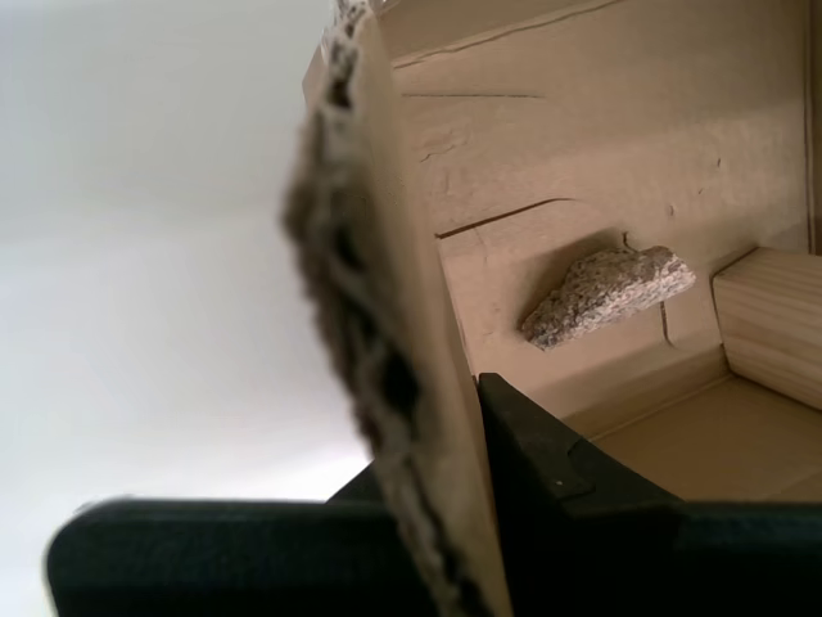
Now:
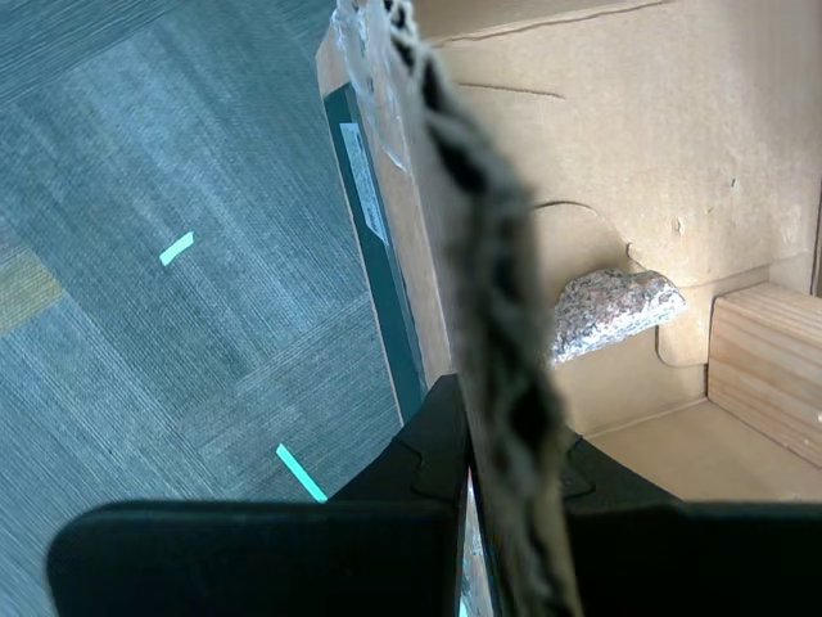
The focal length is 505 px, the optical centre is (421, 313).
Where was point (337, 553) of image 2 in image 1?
on the gripper
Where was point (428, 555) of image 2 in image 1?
on the gripper
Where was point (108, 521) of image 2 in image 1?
on the gripper
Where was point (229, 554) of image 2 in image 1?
on the gripper
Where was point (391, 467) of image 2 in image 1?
on the gripper
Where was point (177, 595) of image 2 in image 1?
on the gripper
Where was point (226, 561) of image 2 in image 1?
on the gripper
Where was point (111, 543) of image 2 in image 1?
on the gripper
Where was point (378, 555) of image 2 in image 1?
on the gripper
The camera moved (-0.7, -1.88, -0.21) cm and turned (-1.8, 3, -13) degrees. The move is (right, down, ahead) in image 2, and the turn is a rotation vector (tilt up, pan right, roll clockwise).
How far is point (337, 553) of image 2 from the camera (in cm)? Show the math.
Same point in image 1: it moves with the camera, so can't triangulate
Depth by eye ~ 3.4 cm
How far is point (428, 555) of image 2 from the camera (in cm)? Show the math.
Same point in image 1: it moves with the camera, so can't triangulate
Depth by eye ~ 3.4 cm
